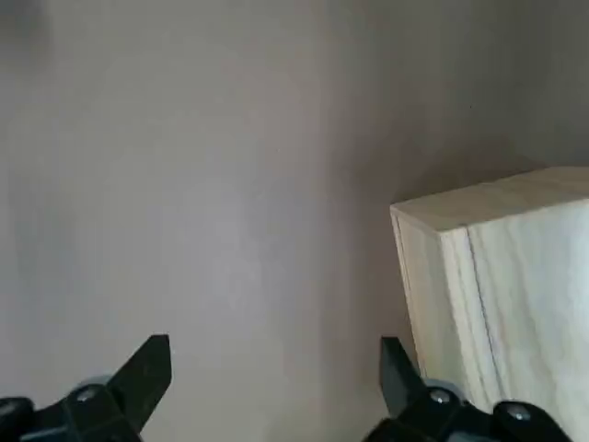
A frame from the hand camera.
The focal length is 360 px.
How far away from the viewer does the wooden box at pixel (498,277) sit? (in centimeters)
35.8 centimeters.
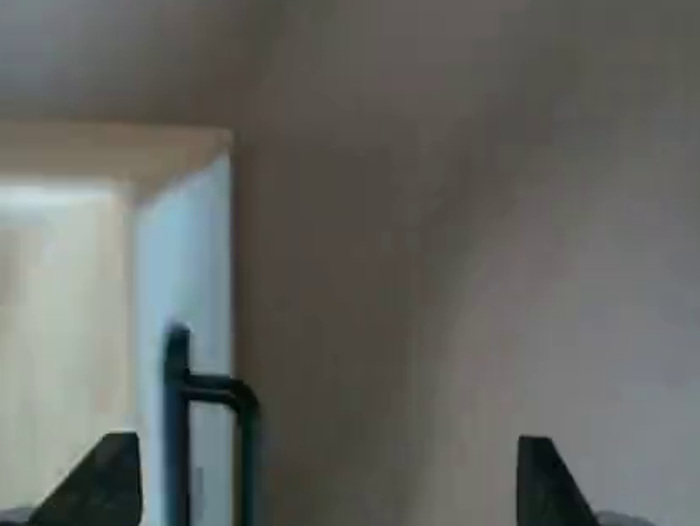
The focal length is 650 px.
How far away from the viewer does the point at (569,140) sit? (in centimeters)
37.8 centimeters.
